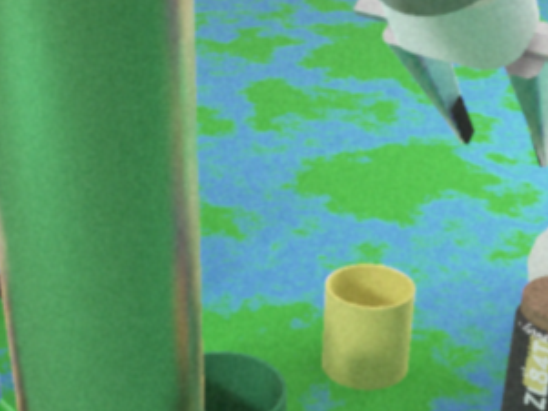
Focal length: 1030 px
As far as I can tell, the spot at pixel (312, 317) is 98 centimeters from the camera.
From the viewpoint of this photo, the spot at pixel (432, 306) is 100 centimeters away.
The estimated depth of the spot at pixel (82, 282) from the camera is 32 centimeters.
Comparing the spot at pixel (19, 157) and the spot at pixel (476, 13), the more distant object is the spot at pixel (476, 13).
The depth of the spot at pixel (352, 320) is 85 centimeters.
The distance from the camera to the spot at pixel (441, 408) is 85 centimeters.
